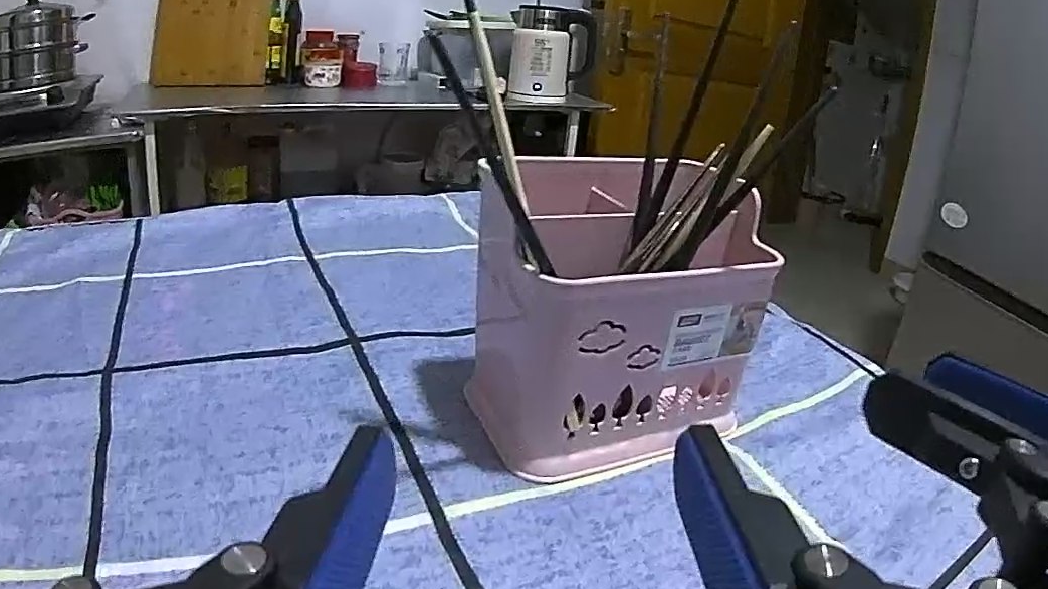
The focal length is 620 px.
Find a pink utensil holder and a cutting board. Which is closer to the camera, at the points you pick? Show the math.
Pink utensil holder: pixel (592, 370), depth ≈ 28.6 cm
Cutting board: pixel (213, 12), depth ≈ 133.8 cm
Depths: 28.6 < 133.8
Answer: pink utensil holder
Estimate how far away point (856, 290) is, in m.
2.565
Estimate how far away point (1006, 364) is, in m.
0.894
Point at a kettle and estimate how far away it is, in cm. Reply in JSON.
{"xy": [553, 43], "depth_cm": 139.4}
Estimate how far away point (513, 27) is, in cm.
153.2
